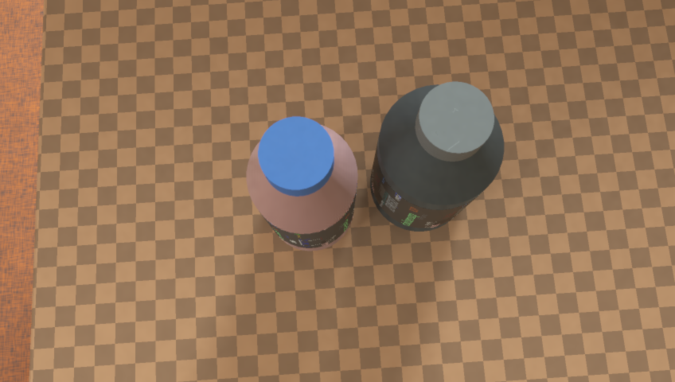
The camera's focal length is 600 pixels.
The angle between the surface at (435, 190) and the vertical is 33°.
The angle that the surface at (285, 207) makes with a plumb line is 27°.
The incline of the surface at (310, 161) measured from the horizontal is 0°.
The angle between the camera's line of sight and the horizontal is 78°.
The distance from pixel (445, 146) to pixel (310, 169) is 5cm.
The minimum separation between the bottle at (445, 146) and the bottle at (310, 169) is 1cm.
